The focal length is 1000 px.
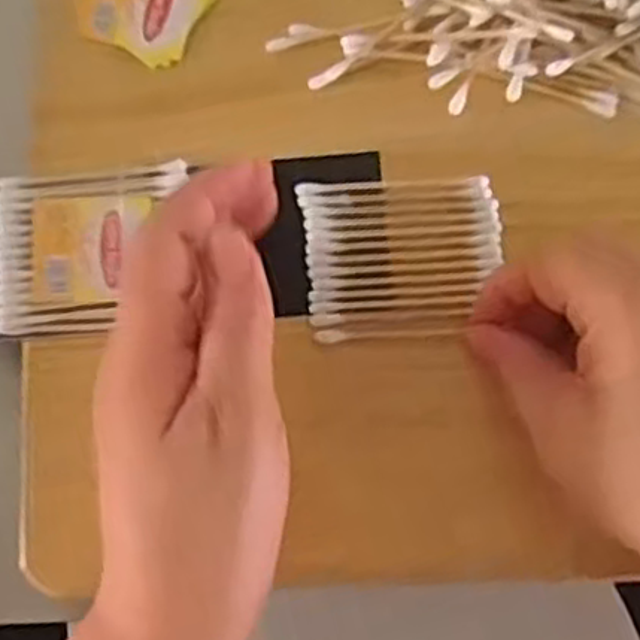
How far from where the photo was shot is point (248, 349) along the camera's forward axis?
28.0 centimetres

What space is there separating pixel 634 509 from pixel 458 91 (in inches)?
6.54

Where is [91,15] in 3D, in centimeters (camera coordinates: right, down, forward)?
(-8.8, -11.7, 37.7)

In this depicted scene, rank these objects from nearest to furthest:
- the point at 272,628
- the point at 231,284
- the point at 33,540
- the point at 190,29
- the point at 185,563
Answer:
the point at 185,563
the point at 231,284
the point at 33,540
the point at 190,29
the point at 272,628

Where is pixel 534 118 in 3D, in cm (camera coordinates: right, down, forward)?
(8.2, -7.7, 38.8)

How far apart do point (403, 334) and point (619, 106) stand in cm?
12.1

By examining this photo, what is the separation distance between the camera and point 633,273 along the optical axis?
310mm

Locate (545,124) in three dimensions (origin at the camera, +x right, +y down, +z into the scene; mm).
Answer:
(85, -75, 387)

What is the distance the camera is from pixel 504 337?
353mm

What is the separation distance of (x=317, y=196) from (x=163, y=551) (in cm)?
16.0

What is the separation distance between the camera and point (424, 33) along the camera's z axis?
1.260 ft

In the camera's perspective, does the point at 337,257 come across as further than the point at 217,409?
Yes

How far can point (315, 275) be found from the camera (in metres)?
0.370

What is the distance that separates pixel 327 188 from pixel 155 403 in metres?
0.138

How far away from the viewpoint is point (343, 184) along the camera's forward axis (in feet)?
1.240

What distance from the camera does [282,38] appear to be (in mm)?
385

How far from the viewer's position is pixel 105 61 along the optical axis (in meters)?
0.378

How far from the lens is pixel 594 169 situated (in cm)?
38.4

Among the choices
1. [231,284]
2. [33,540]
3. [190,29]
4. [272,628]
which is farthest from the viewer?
[272,628]

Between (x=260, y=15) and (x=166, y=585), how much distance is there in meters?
0.230

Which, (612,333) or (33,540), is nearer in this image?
(612,333)

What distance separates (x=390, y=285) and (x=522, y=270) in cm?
5.7
